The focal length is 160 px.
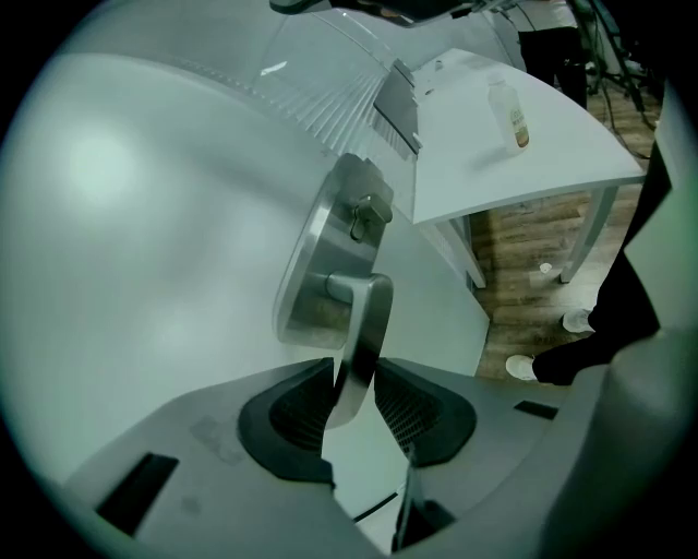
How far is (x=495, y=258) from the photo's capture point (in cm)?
79.5

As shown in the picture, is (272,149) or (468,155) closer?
(272,149)

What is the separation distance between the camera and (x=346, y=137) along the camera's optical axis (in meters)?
0.344

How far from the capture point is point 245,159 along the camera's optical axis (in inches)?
7.27

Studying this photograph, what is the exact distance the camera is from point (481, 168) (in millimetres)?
315

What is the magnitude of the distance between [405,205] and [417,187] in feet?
0.335

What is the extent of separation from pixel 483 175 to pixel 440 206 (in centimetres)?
14.5

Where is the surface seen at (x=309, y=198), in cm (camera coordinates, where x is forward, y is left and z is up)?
(26.4, 7.3, 13.9)

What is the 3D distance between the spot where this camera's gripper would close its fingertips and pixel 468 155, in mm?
576

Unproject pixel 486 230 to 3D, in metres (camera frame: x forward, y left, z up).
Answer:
(0.871, -0.880, 0.308)

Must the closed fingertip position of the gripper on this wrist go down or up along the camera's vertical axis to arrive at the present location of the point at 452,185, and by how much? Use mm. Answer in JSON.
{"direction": "up", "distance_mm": 311}

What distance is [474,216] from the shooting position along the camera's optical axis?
952 mm

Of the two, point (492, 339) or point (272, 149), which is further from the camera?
point (492, 339)

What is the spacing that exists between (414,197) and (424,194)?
0.111 ft

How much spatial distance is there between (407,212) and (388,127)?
33.2 centimetres

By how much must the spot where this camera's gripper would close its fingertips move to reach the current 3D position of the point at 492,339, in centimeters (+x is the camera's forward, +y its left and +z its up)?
(57.9, -74.2, -27.2)

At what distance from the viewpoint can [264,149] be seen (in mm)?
203

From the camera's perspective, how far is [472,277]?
0.727 m

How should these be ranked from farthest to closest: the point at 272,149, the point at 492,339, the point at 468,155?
1. the point at 492,339
2. the point at 468,155
3. the point at 272,149

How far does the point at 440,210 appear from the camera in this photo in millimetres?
393

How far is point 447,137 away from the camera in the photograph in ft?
1.371

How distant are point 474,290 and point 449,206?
0.705 metres

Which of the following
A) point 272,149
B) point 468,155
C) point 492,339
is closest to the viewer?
point 272,149

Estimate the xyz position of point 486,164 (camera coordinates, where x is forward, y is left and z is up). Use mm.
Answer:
(303, -352, 297)

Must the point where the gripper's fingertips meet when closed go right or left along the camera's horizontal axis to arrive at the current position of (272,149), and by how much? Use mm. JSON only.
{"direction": "left", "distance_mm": 138}

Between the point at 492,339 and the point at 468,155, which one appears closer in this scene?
the point at 468,155

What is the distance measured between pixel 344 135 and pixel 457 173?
325 mm
